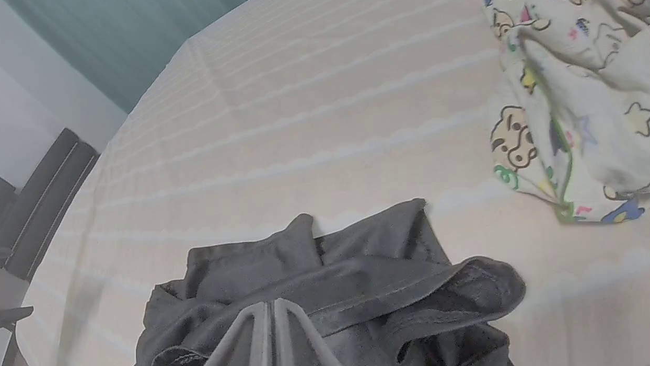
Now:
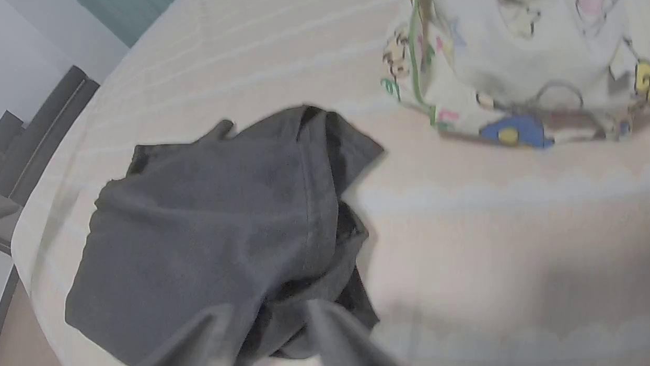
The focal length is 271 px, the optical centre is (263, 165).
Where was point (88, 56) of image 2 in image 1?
[79, 117]
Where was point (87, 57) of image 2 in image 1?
[78, 119]
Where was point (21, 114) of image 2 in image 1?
[13, 179]
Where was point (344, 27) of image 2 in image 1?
[413, 98]
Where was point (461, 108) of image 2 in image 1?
[593, 202]
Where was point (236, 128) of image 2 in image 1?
[321, 225]
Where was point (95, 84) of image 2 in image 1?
[92, 149]
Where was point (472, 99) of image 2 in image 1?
[601, 192]
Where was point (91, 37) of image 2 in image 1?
[82, 99]
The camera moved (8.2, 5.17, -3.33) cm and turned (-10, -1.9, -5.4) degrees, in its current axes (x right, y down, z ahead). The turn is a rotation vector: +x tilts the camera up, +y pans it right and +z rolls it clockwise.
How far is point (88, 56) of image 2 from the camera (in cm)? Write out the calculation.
In image 1: (79, 117)
Lens distortion: too large to triangulate
Depth by eye ≈ 199.8 cm
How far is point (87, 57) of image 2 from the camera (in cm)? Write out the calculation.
In image 1: (78, 119)
Lens distortion: too large to triangulate
Depth by eye ≈ 199.4 cm
